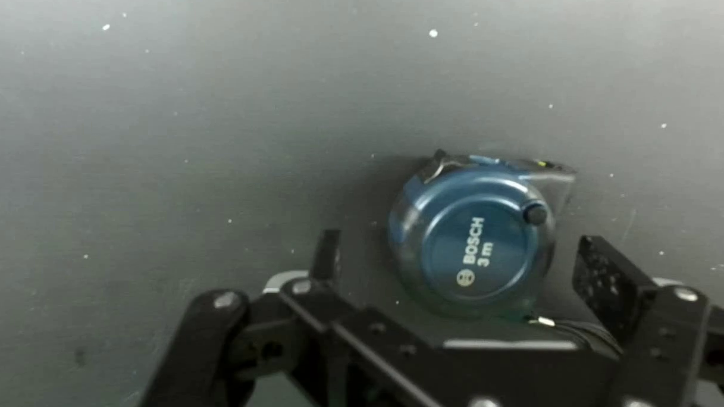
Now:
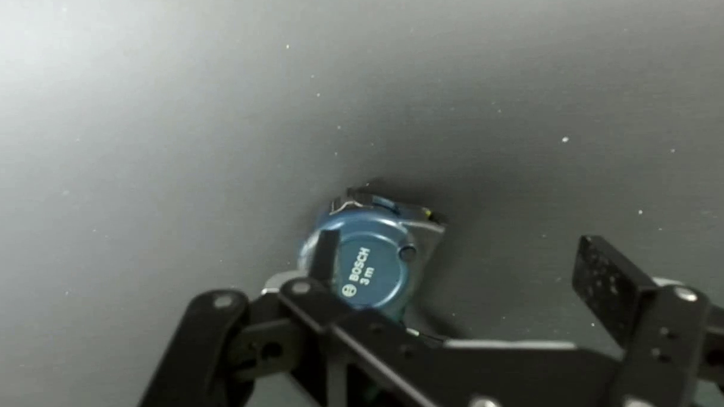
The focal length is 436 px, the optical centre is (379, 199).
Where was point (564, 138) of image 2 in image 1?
[433, 33]
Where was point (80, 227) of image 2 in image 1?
out of view
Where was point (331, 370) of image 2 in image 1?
on the gripper
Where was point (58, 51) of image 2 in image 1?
out of view
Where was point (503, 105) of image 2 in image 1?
out of view
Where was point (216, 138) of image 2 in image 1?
out of view
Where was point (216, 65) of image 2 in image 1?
out of view
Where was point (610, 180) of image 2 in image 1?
[470, 114]
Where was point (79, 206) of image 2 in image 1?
out of view
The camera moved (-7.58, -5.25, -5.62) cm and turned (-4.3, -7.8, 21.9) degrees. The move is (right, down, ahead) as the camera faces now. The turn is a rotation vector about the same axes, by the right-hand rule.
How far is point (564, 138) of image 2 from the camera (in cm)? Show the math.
Same point in image 1: (433, 33)
Lens distortion: small
Without the rotation = (433, 33) rotated by (4.3, 7.8, -21.9) degrees = (420, -28)
Disparity in y = -28 - 138 = -166 px
Pixels from centre = -28 - 199 = -227 px
Depth = (focal length * move down - pixels from centre * move ahead) / disparity = (436 * (-5.25) - (-227) * (-5.62)) / (-166) = (-2289 - 1275.74) / (-166) = -3564.74 / (-166) = 21.5 cm
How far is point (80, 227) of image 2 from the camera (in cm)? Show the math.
Same point in image 1: out of view, so can't triangulate
Depth by eye ≈ 22.6 cm
